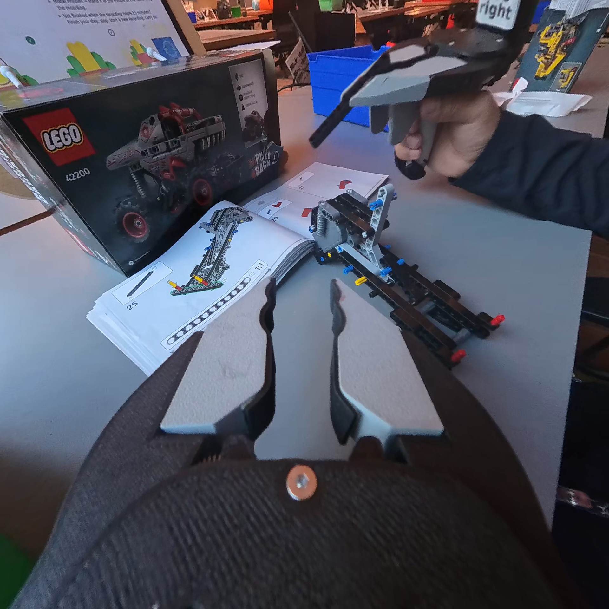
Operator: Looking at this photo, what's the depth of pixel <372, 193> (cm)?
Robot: 35 centimetres
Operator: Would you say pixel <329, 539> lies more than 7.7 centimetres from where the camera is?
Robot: No
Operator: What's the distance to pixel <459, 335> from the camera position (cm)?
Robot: 19 centimetres
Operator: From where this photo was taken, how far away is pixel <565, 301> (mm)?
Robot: 221 millimetres
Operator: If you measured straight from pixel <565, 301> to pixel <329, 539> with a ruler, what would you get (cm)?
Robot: 29 centimetres
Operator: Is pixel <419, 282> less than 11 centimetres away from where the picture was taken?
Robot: No
